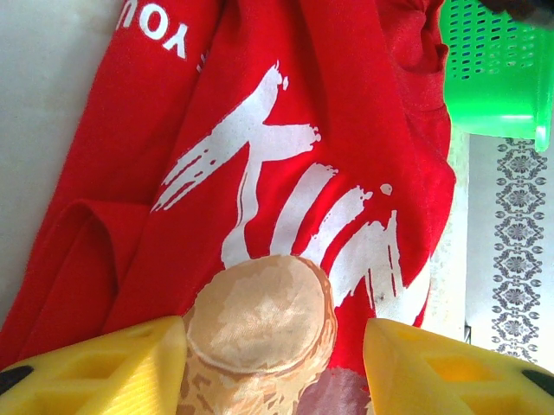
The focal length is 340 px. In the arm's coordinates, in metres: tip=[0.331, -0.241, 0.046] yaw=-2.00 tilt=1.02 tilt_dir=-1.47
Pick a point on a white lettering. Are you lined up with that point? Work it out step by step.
White lettering: pixel (158, 34)
Spot straight below the gripper: (258, 330)
Offset right in the picture: about -0.021 m
Offset up in the picture: about 0.082 m
Picture right, in the arm's axes = (cos(yaw), sin(yaw)) = (cos(-2.00), sin(-2.00)) = (-0.416, -0.909)
Picture up, in the arm's axes = (-sin(yaw), cos(yaw)) = (0.909, -0.416)
Move = offset right * picture right + offset up * picture up = -0.021 * (-0.416, -0.909) + 0.082 * (0.909, -0.416) = (0.083, -0.015) m
Target = tip + move = (0.331, -0.241) + (0.083, -0.015) = (0.414, -0.256) m
Distance to move = sqrt(0.083^2 + (-0.015)^2) = 0.084 m
Lined up (within 0.02 m)? 0.084 >= 0.02, so no
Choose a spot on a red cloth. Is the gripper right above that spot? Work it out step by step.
Red cloth: pixel (305, 144)
Spot straight below the gripper: (258, 330)
Offset right in the picture: about 0.032 m
Offset up in the picture: about 0.058 m
Picture right, in the arm's axes = (cos(yaw), sin(yaw)) = (cos(-2.00), sin(-2.00)) = (-0.416, -0.909)
Picture up, in the arm's axes = (-sin(yaw), cos(yaw)) = (0.909, -0.416)
Move = offset right * picture right + offset up * picture up = 0.032 * (-0.416, -0.909) + 0.058 * (0.909, -0.416) = (0.039, -0.053) m
Target = tip + move = (0.331, -0.241) + (0.039, -0.053) = (0.370, -0.294) m
Distance to move = sqrt(0.039^2 + (-0.053)^2) = 0.066 m
Lined up (within 0.02 m)? 0.066 >= 0.02, so no
